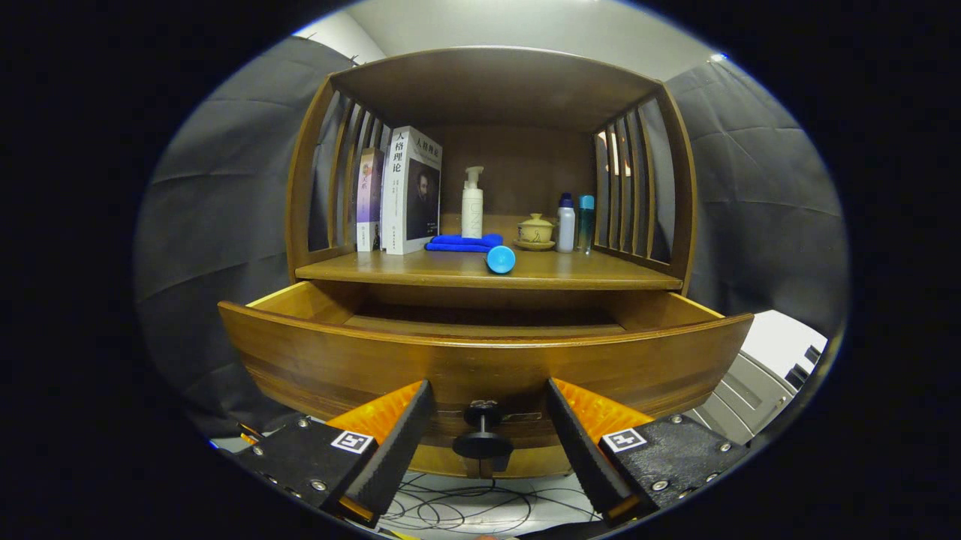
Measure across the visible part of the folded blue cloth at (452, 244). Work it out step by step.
Actual span ≈ 14.6 cm
Edges: (425, 246), (501, 242)
Span in the image = sqrt((501 - 425)^2 + (246 - 242)^2) = 76 px
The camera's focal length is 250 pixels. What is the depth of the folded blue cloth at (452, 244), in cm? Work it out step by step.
Depth = focal length * actual span / span in the image = 250 * 14.6 / 76 = 48.0 cm
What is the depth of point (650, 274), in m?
0.298
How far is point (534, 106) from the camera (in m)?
0.396
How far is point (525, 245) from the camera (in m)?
0.488
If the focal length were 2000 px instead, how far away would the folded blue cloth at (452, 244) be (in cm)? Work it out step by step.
Depth = focal length * actual span / span in the image = 2000 * 14.6 / 76 = 384.2 cm
